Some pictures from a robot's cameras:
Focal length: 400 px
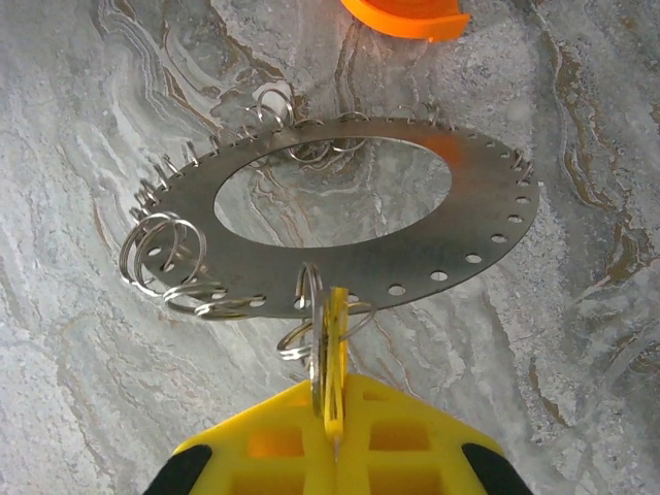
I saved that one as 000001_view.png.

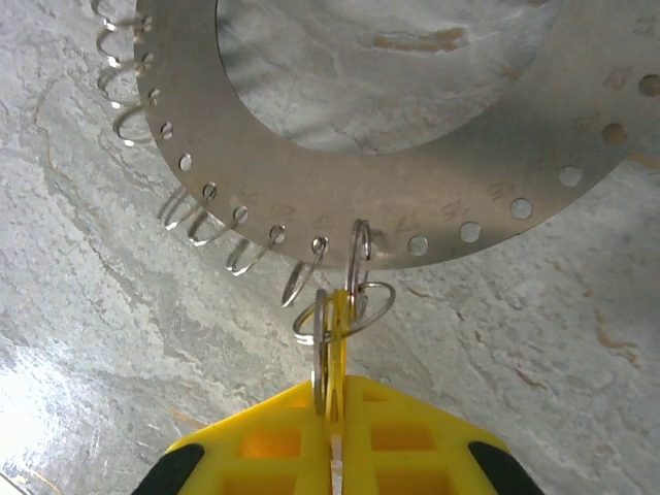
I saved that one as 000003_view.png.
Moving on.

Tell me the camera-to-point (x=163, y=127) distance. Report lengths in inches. About 4.9 inches.
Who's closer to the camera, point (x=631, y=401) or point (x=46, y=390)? Point (x=631, y=401).
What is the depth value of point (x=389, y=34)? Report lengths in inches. About 4.2 inches.
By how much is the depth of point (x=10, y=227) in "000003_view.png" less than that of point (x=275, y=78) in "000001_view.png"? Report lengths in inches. 2.5 inches.
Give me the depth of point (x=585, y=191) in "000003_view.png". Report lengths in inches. About 3.6 inches.
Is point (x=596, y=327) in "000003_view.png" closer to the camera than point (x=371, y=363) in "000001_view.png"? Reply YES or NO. YES.
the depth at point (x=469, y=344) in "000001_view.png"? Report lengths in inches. About 8.0 inches.
